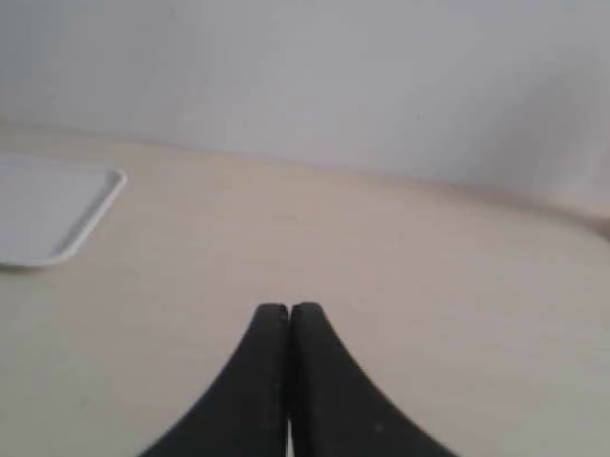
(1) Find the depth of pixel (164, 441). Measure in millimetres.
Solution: 71
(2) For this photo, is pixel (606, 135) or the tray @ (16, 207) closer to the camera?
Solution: tray @ (16, 207)
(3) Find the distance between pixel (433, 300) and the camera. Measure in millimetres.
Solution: 494
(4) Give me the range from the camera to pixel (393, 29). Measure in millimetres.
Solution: 624
